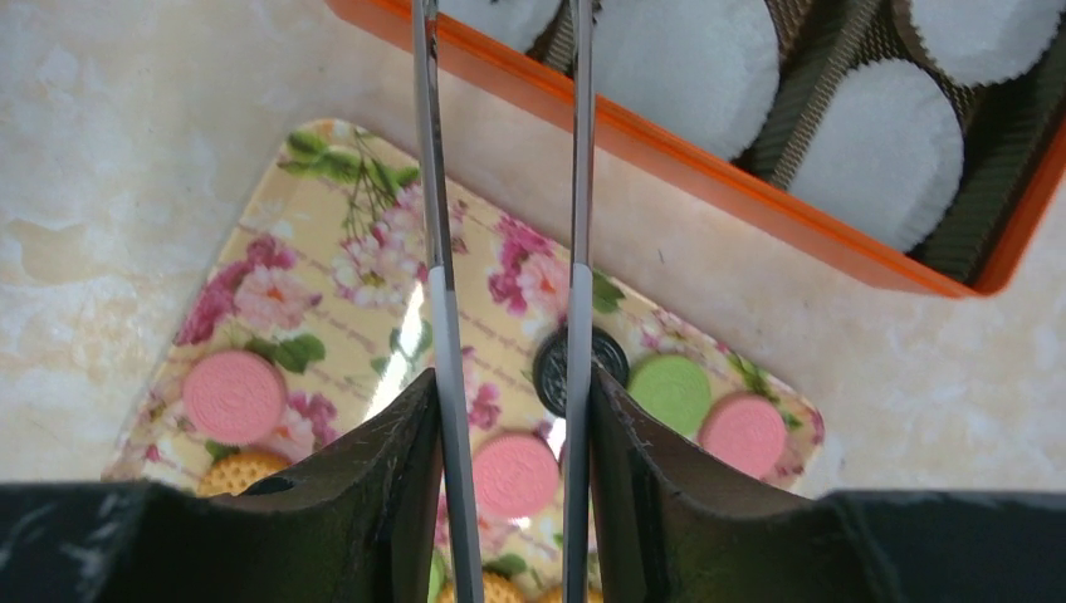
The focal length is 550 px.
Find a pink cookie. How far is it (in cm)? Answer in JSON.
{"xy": [234, 386], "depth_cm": 24.7}
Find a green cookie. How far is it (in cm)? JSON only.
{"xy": [668, 383], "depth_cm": 26.9}
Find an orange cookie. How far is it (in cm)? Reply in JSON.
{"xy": [249, 465], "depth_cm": 24.8}
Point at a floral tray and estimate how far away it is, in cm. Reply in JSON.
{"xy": [312, 294], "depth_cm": 25.1}
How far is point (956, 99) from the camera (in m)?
0.260
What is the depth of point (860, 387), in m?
0.294
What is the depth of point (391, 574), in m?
0.074
